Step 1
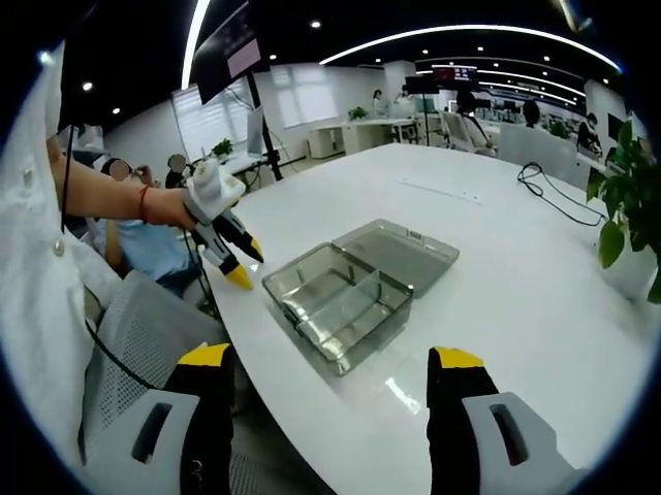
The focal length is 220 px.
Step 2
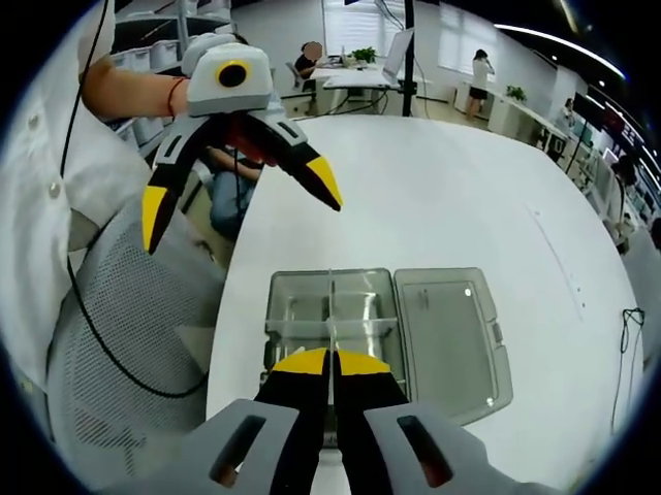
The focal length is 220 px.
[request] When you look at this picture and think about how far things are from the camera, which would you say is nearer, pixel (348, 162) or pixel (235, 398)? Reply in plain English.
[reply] Pixel (235, 398) is closer.
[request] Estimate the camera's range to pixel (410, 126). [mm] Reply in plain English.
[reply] 554 millimetres, roughly.
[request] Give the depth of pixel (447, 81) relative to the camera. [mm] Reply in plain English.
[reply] It's 3085 millimetres away.
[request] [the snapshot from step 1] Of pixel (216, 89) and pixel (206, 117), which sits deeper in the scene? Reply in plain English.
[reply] It's pixel (206, 117).
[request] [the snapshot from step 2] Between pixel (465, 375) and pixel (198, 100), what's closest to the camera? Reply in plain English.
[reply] Pixel (198, 100), it seems.
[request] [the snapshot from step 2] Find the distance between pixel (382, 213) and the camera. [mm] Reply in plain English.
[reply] 318 millimetres.
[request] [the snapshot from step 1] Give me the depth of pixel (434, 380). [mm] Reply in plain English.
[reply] Approximately 108 millimetres.
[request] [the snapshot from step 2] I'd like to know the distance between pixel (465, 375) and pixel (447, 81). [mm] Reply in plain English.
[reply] I get 5329 millimetres.
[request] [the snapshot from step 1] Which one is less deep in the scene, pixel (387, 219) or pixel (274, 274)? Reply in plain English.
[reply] Pixel (274, 274) is nearer.
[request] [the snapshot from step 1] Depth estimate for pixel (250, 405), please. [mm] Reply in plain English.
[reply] Pixel (250, 405) sits about 185 millimetres away.
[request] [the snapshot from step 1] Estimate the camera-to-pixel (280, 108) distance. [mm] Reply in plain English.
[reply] About 4264 millimetres.
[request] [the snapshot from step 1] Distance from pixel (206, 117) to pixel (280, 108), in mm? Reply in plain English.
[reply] I'd say 1764 millimetres.
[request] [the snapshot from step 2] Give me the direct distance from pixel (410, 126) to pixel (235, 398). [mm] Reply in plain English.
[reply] Roughly 739 millimetres in a straight line.
